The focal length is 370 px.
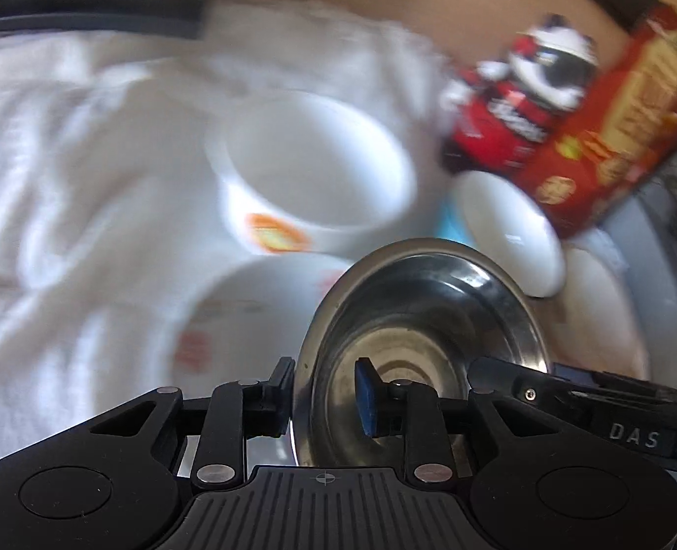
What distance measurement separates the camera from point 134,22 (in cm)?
23.5

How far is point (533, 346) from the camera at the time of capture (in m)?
0.179

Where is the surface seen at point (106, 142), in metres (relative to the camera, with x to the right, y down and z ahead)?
(-0.176, -0.102, 0.229)

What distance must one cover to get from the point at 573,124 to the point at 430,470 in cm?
41.6

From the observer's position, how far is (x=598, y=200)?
0.402 m

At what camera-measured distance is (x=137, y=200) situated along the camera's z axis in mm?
246

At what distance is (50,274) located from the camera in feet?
0.642

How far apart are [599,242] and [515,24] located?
36.3 centimetres

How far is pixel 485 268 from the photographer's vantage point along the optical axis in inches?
6.75

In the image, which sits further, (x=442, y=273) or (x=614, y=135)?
(x=614, y=135)

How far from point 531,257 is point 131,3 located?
0.459 metres

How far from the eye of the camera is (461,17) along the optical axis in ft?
1.149

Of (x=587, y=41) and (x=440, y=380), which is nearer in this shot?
(x=440, y=380)

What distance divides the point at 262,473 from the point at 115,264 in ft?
0.718

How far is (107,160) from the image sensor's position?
0.229 metres

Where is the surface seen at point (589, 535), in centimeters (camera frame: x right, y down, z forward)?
(4.1, 4.2, 3.8)

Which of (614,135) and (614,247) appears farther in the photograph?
(614,247)
